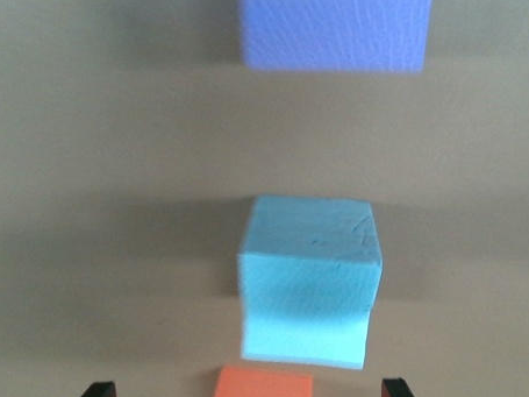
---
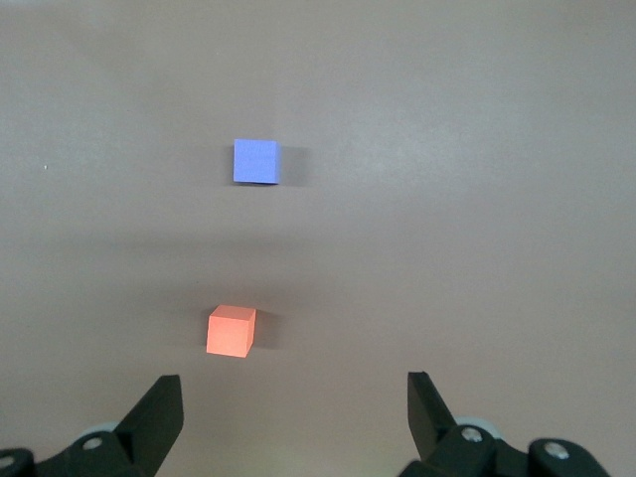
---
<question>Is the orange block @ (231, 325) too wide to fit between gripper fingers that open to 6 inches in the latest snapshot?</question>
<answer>No</answer>
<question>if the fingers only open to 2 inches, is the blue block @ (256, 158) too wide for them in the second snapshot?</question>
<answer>Yes</answer>
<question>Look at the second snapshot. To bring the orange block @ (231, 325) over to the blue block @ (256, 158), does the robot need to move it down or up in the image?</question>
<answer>Up</answer>
